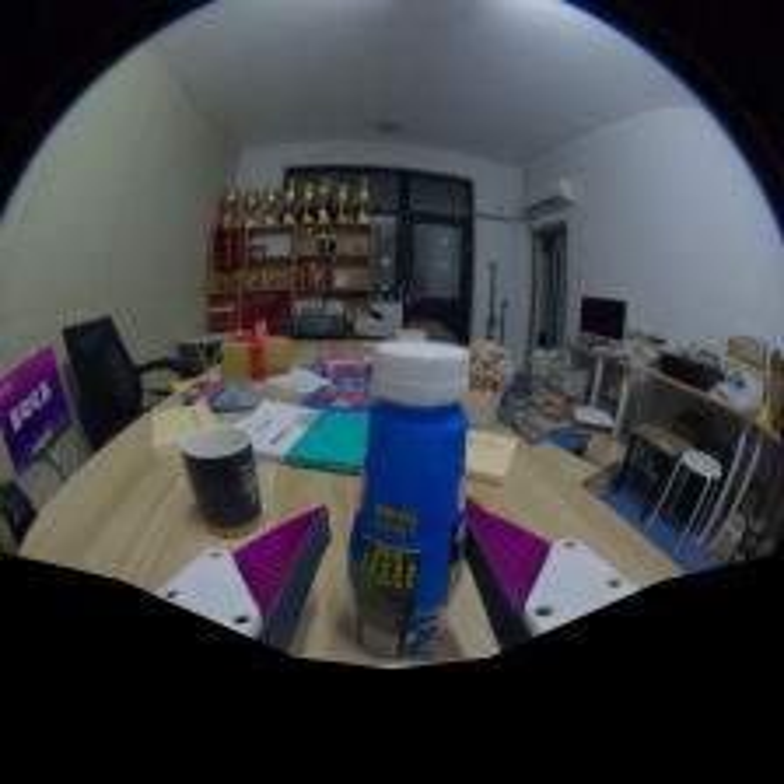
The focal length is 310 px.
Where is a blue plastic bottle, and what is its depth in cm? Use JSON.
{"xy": [414, 491], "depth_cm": 11.5}
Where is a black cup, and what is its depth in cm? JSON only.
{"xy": [222, 474], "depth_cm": 24.3}
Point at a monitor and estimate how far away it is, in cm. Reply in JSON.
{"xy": [603, 323], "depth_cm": 219.4}
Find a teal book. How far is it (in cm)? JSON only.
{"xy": [327, 442], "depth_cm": 46.1}
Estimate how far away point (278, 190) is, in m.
2.769
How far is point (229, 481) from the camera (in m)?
0.249
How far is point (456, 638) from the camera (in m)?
0.167
